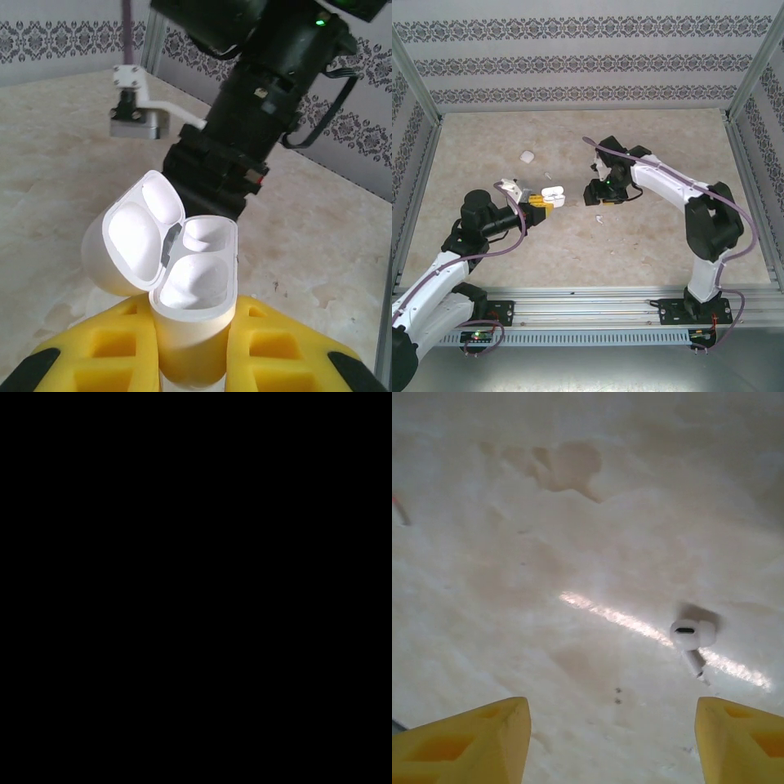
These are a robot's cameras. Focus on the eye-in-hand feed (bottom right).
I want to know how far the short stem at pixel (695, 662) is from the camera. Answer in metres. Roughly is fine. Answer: 0.16
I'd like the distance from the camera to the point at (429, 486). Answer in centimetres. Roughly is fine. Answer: 21
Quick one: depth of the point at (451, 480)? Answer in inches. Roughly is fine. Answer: 8
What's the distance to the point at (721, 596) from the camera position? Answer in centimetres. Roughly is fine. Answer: 15
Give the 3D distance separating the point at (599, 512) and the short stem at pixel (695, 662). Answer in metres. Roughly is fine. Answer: 0.09
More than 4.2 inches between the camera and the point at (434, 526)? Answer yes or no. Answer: yes
